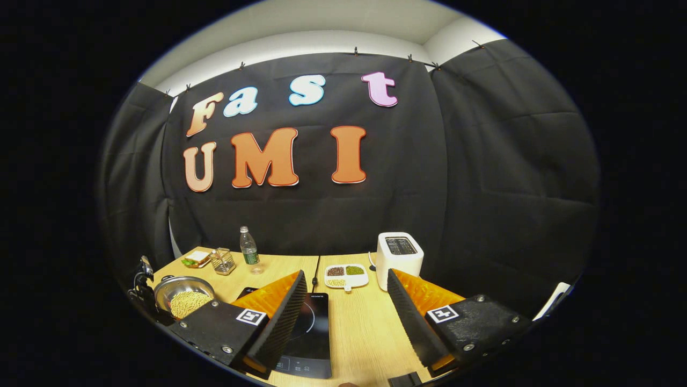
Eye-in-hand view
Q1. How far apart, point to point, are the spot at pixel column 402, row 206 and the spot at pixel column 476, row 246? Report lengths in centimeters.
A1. roughly 45.5 centimeters

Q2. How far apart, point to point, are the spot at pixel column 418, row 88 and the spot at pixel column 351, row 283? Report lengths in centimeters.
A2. roughly 113.5 centimeters

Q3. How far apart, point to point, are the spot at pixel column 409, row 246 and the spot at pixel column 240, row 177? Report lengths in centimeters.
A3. roughly 78.5 centimeters

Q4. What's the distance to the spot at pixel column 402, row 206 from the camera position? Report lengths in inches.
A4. 31.4 inches.

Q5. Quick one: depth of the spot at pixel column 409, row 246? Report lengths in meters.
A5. That's 0.451 meters.

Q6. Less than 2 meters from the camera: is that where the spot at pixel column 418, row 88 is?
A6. yes

